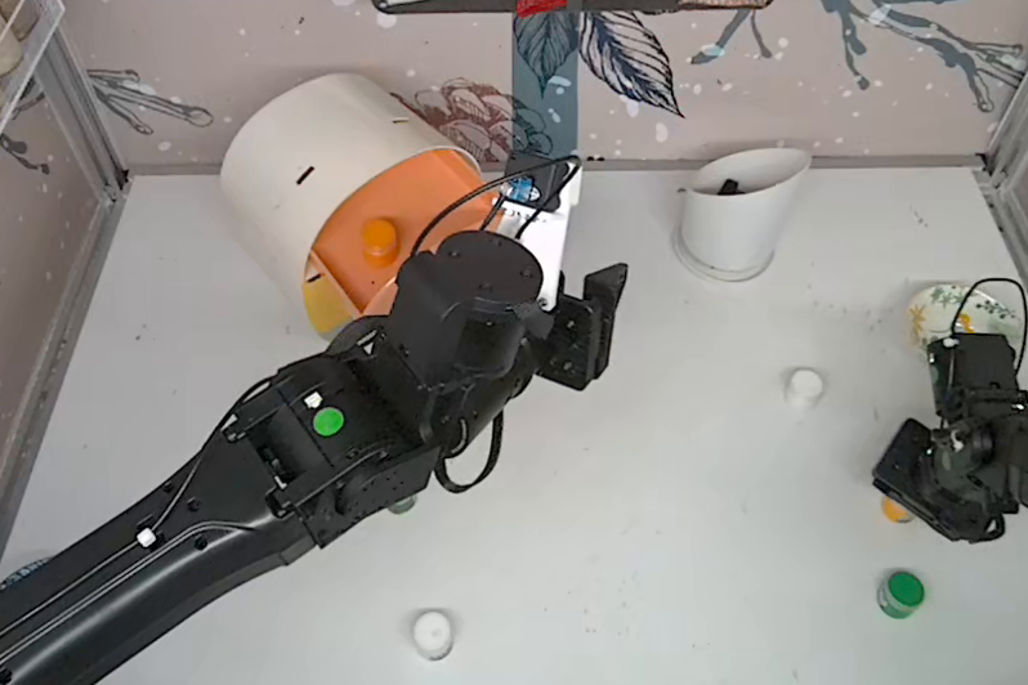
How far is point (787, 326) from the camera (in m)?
1.074
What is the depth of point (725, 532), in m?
0.927
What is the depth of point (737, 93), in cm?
121.7
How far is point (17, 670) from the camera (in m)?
0.403
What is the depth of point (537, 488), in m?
0.934
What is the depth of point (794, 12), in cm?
112.3
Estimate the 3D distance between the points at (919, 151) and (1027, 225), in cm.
16.5
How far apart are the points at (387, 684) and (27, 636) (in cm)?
48.9
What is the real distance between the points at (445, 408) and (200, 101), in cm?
82.5
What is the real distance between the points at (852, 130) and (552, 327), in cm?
82.1
